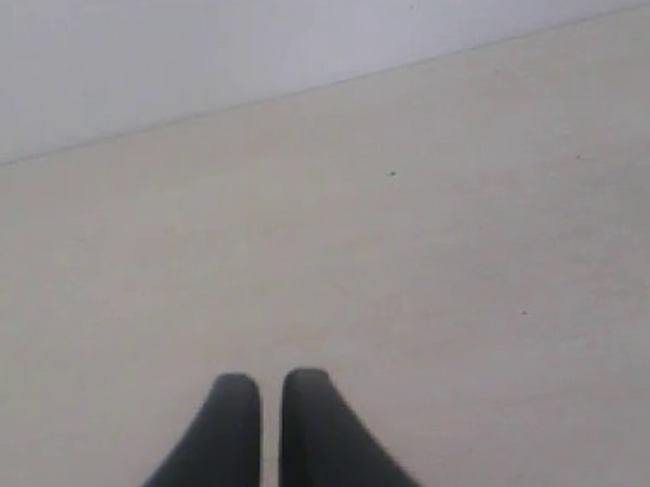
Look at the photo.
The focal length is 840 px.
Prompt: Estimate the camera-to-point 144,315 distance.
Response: 18.7 in

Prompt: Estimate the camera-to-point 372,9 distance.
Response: 25.0 in

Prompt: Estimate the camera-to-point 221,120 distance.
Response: 26.5 in

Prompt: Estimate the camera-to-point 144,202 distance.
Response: 23.1 in

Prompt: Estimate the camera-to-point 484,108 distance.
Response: 23.4 in

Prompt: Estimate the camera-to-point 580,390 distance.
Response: 14.3 in

